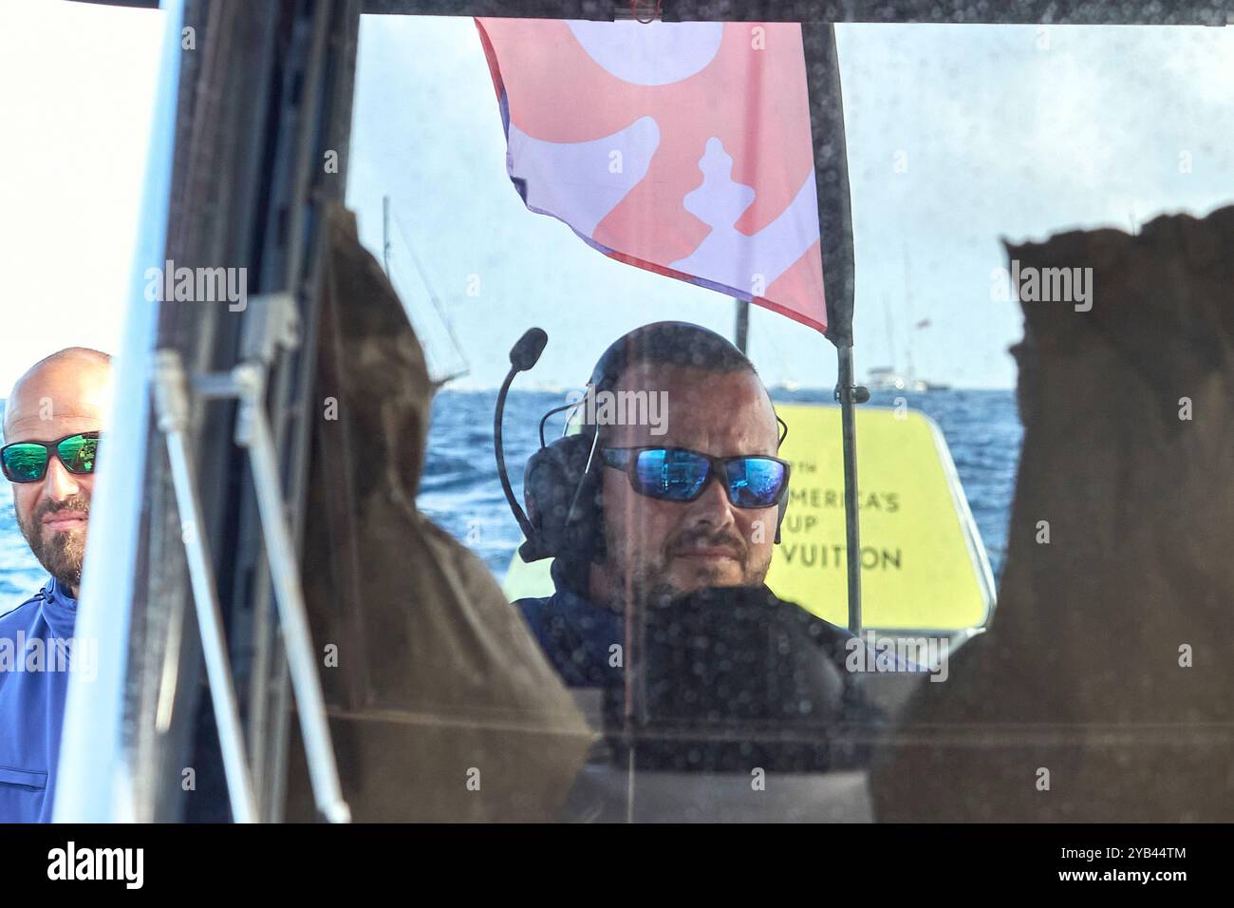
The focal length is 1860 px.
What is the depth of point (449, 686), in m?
1.478
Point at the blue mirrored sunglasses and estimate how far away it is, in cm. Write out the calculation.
Location: (698, 475)
Edge pixels: (604, 463), (786, 484)
Size in the image = √((786 - 604)² + (484 - 463)²) = 183 px
True size ≈ 15.1 cm
Distance = focal length · true size / size in the image = 1860 · 15.1 / 183 = 153.5 cm
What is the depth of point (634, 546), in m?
1.496
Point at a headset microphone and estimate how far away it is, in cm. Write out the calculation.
Location: (517, 365)
Edge pixels: (525, 535), (530, 328)
Size in the image = √((530 - 525)² + (535 - 328)²) = 207 px
True size ≈ 17.1 cm
Distance = focal length · true size / size in the image = 1860 · 17.1 / 207 = 153.7 cm
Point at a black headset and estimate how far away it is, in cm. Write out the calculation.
Location: (576, 455)
Edge pixels: (519, 556), (673, 321)
Size in the image = √((673 - 519)² + (556 - 321)²) = 281 px
True size ≈ 23.0 cm
Distance = focal length · true size / size in the image = 1860 · 23.0 / 281 = 152.2 cm
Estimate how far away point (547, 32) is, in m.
1.566
